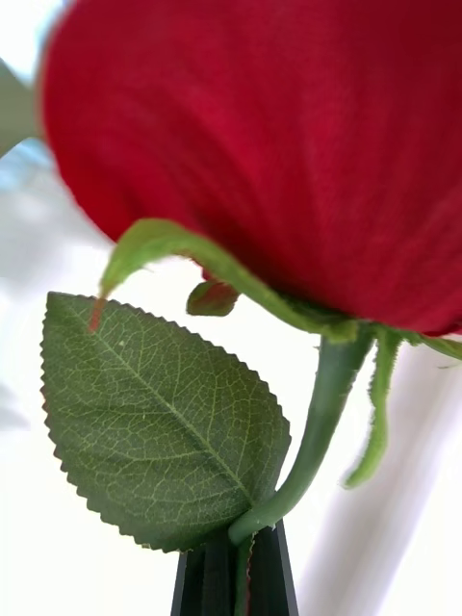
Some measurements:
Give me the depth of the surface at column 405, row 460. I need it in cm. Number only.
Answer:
19.7
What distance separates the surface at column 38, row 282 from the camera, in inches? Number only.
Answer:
7.1
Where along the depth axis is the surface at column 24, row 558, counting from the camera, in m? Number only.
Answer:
0.210
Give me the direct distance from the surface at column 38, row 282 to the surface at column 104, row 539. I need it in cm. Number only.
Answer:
14.5
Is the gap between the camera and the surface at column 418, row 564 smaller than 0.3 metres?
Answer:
yes
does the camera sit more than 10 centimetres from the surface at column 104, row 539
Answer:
yes
